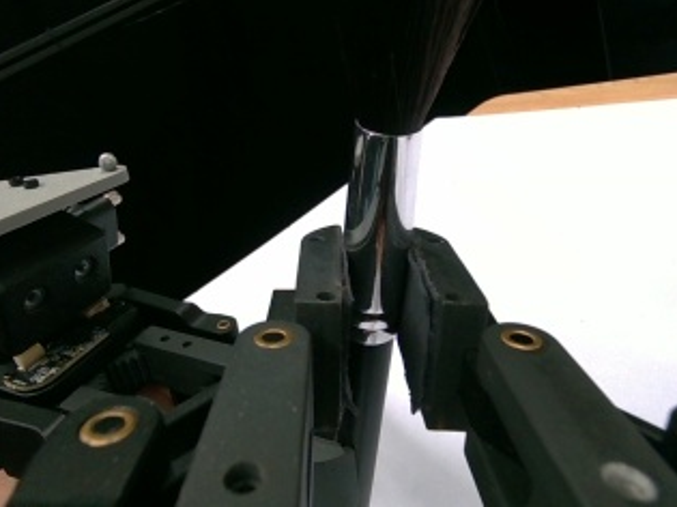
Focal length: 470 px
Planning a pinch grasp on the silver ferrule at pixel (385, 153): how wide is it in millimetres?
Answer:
13 mm
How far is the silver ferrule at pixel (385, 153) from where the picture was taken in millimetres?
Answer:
79 mm
